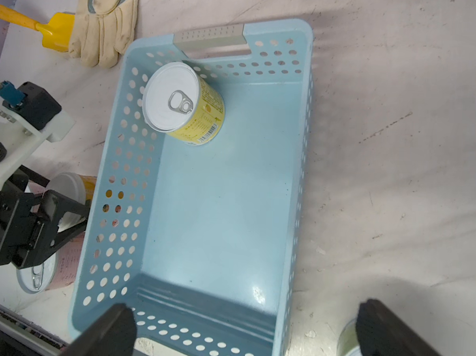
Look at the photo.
jaws-to-yellow can located at <182, 106> translation: 6.6 cm to the left, 1.3 cm up, 21.6 cm forward.
left or right from the jaws to the light-blue basket located at <188, 251>: Left.
